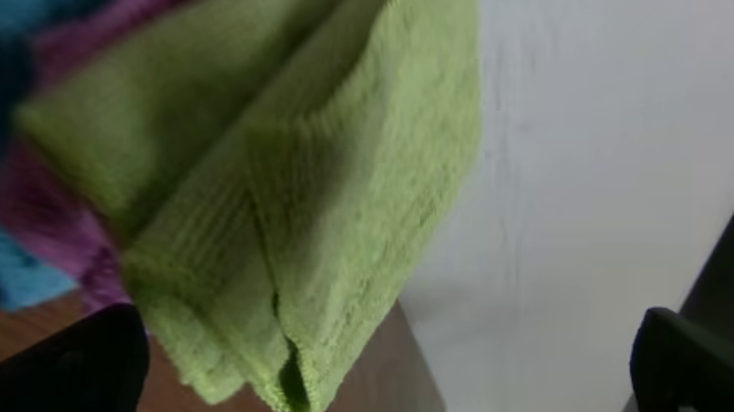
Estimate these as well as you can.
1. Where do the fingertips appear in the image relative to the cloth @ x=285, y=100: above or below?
below
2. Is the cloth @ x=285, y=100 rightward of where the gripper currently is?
no
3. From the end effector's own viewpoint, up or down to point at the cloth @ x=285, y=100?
up
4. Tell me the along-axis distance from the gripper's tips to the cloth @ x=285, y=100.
3.3 centimeters
